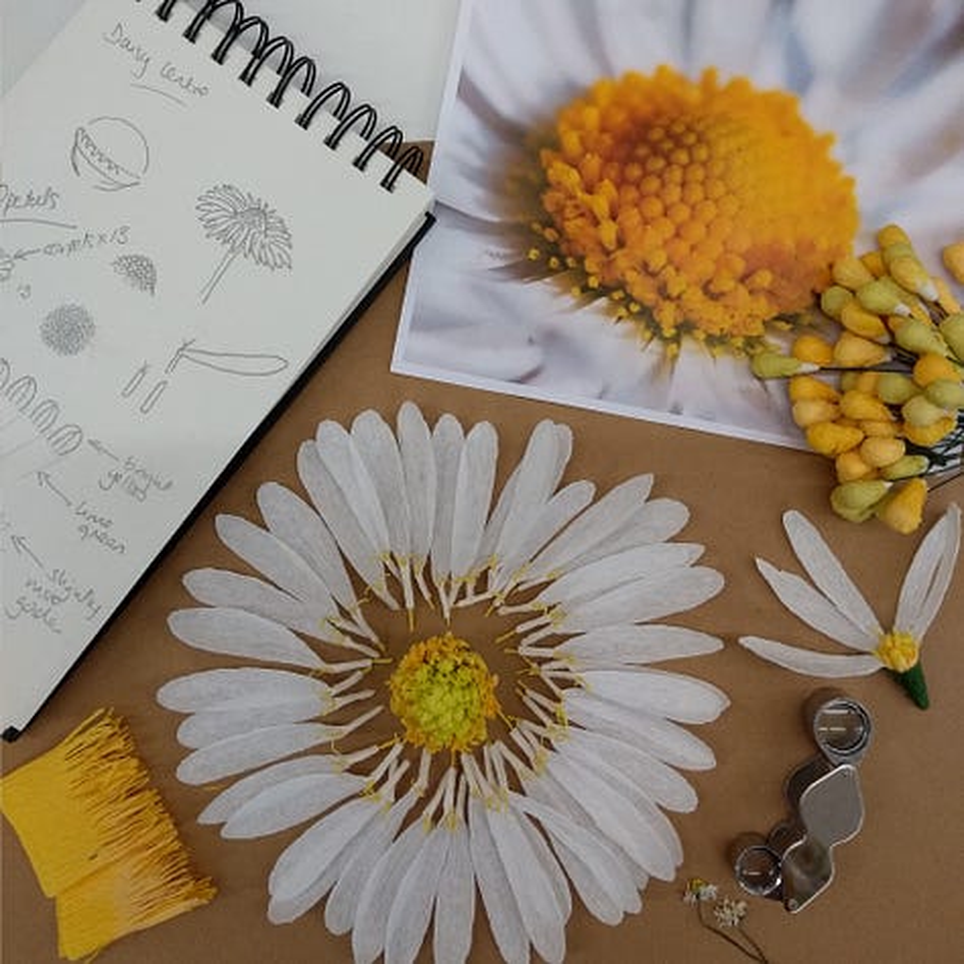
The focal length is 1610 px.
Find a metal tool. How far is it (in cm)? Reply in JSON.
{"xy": [812, 808], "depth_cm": 54.1}
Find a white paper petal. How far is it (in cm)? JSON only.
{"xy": [637, 645], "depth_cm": 54.1}
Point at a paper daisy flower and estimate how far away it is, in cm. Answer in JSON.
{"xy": [857, 613], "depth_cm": 55.2}
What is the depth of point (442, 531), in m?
0.540
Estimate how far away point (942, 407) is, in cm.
52.1
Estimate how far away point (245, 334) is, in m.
0.531
